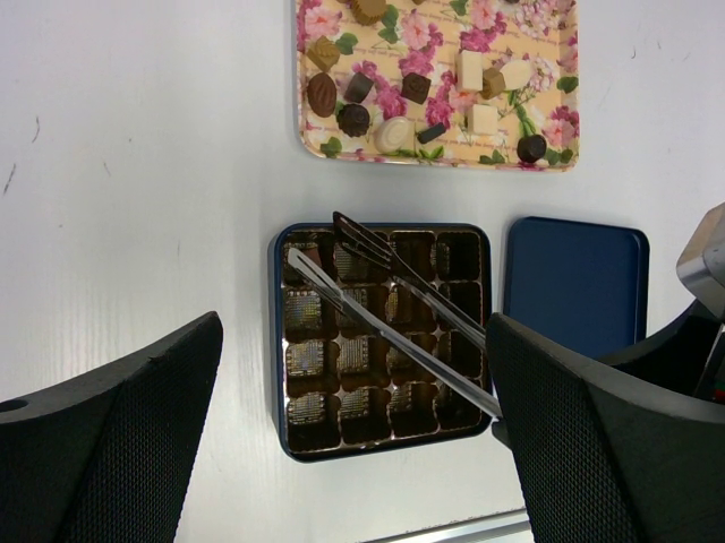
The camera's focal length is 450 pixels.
Is the navy-blue lid at <574, 289> the wrong answer to 'which is more to the left in this image, the navy-blue lid at <574, 289> or the chocolate at <416, 85>?'
1. no
2. yes
2.
If the chocolate at <416, 85> is towed to the right on screen, is it being pulled toward the navy-blue lid at <574, 289>?
1. no
2. yes
2.
